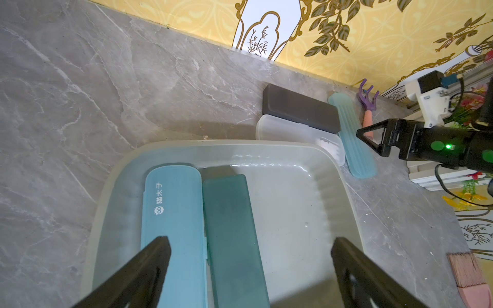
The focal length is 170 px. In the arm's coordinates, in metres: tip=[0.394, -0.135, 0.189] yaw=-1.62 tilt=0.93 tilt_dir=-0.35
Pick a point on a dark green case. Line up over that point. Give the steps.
Dark green case: pixel (231, 239)
Going straight down, the gripper lands at: (204, 235)
Gap right in the picture ≈ 0.038 m
Gap up in the picture ≈ -0.005 m
Picture right, in the arm's axes = (cos(yaw), sin(yaw)) = (cos(-1.62), sin(-1.62)) = (-0.049, -0.999)
Picture up, in the arm's axes = (-sin(yaw), cos(yaw)) = (0.999, -0.049)
Move = gap right × picture right + gap up × picture up = 0.038 × (-0.049, -0.999) + (-0.005) × (0.999, -0.049) = (-0.007, -0.038) m
Goal = tip + move = (0.394, -0.135) + (-0.007, -0.038) = (0.387, -0.173) m
Length of the move = √((-0.007)² + (-0.038)²) = 0.039 m
Lined up before moving (within 0.02 m)? 0.039 ≥ 0.02, so no
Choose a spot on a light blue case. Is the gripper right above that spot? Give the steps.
Light blue case: pixel (170, 227)
Going straight down, the gripper lands at: (204, 235)
Gap right in the picture ≈ -0.044 m
Gap up in the picture ≈ 0.011 m
Picture right, in the arm's axes = (cos(yaw), sin(yaw)) = (cos(-1.62), sin(-1.62)) = (-0.049, -0.999)
Picture up, in the arm's axes = (-sin(yaw), cos(yaw)) = (0.999, -0.049)
Move = gap right × picture right + gap up × picture up = -0.044 × (-0.049, -0.999) + 0.011 × (0.999, -0.049) = (0.013, 0.043) m
Goal = tip + move = (0.394, -0.135) + (0.013, 0.043) = (0.407, -0.092) m
Length of the move = √(0.013² + 0.043²) = 0.045 m
Lined up (within 0.02 m)? 0.045 ≥ 0.02, so no
